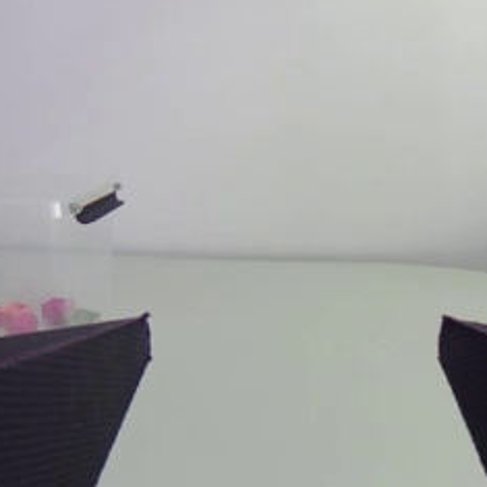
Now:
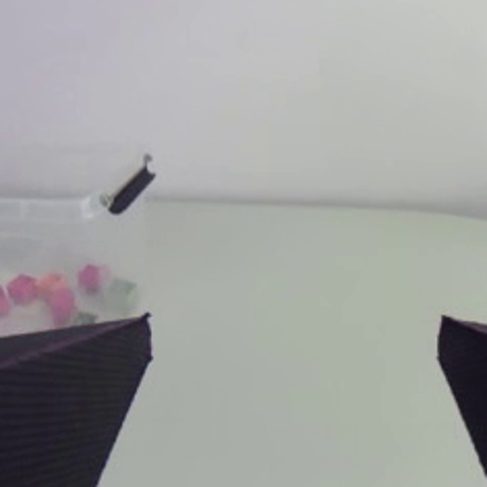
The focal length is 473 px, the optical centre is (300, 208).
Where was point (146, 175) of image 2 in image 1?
[114, 200]
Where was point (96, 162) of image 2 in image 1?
[66, 193]
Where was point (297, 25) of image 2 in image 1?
[261, 82]
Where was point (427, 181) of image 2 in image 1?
[389, 232]
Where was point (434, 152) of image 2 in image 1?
[394, 203]
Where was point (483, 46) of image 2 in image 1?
[438, 98]
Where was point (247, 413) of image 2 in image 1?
[210, 428]
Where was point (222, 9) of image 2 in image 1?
[191, 66]
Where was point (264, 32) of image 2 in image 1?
[229, 88]
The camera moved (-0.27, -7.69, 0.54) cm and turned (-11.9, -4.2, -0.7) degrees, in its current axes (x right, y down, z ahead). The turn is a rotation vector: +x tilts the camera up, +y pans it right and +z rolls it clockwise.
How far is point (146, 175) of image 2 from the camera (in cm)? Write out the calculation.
Same point in image 1: (114, 200)
Lens distortion: too large to triangulate
Depth by eye ≈ 47.5 cm
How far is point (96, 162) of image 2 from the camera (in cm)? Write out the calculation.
Same point in image 1: (66, 193)
Lens distortion: too large to triangulate
Depth by eye ≈ 52.4 cm
